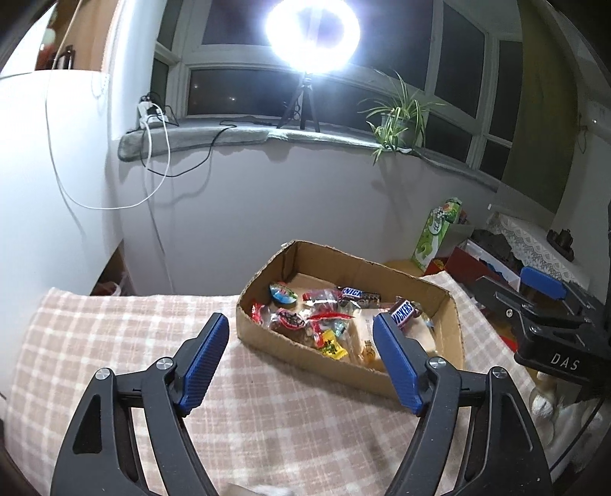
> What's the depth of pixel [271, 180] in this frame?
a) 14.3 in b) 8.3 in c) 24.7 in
c
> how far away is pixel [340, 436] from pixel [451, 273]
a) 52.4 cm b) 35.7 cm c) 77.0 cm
c
